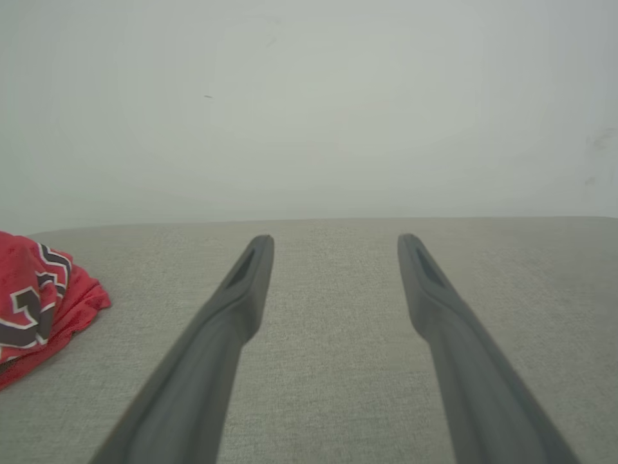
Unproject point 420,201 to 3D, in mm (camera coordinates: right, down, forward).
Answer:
(238, -66, 655)

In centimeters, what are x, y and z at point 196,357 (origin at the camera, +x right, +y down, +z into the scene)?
(-2.3, 2.6, 6.8)

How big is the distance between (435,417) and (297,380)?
0.328 ft

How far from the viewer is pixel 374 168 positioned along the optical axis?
616mm

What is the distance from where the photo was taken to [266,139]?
580 mm

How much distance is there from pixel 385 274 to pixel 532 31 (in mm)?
556

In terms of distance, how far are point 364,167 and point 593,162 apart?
0.55m

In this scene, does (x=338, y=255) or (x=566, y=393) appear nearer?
(x=566, y=393)

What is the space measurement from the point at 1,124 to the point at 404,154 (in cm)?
70.2

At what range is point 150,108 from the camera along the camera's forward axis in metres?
0.55

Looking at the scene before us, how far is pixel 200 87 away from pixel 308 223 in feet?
0.97

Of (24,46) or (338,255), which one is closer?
(338,255)

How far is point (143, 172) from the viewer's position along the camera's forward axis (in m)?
0.60

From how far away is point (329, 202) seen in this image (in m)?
0.64

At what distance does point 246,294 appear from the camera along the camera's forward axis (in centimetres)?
8.2

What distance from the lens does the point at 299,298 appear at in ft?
1.02

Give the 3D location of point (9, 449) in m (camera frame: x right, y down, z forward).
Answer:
(-0.182, 0.132, 0.199)

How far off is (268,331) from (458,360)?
23.0 centimetres

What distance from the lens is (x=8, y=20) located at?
478 mm

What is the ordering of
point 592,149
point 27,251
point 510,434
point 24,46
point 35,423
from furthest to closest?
1. point 592,149
2. point 24,46
3. point 27,251
4. point 35,423
5. point 510,434

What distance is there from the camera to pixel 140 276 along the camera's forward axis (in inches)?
13.75

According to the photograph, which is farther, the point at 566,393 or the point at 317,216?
the point at 317,216

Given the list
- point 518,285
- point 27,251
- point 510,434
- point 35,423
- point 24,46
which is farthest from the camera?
point 24,46
